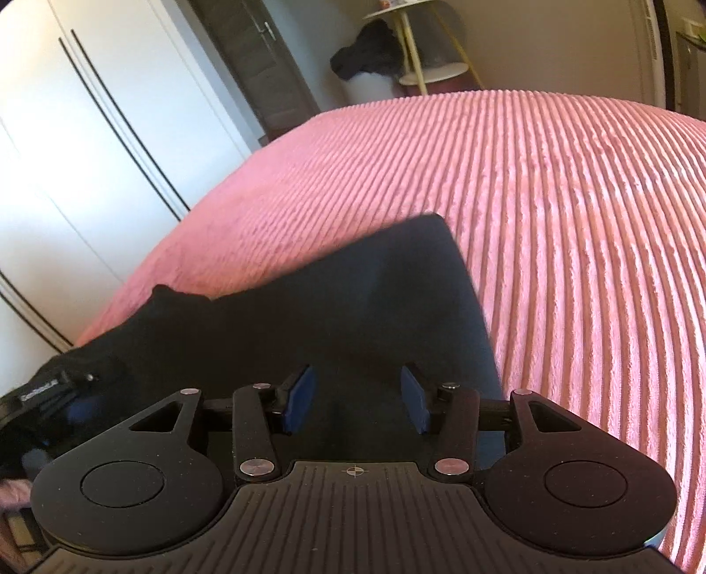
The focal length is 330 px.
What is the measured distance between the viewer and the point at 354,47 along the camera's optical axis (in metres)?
1.582

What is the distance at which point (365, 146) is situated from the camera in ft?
1.572

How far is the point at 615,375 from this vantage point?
0.154m

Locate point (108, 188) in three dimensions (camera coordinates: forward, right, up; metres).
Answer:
(1.066, -1.068, 0.487)

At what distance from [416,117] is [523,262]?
1.209 feet

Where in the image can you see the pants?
(353, 318)

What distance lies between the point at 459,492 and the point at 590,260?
0.752ft

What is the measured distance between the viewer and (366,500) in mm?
51

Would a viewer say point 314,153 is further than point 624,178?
Yes

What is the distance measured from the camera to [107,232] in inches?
43.77

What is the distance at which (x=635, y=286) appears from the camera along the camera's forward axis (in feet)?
0.582

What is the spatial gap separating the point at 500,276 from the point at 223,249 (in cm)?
37.2

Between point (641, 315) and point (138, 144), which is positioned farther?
point (138, 144)

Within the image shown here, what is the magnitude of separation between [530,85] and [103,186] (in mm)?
2192

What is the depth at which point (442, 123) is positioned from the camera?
0.436 metres

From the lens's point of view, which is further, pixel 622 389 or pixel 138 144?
pixel 138 144

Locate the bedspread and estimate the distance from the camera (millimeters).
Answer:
[552, 221], 245 millimeters

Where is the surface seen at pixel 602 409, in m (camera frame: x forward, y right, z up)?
(0.148, 0.141, -0.062)

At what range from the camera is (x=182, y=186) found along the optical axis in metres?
1.310
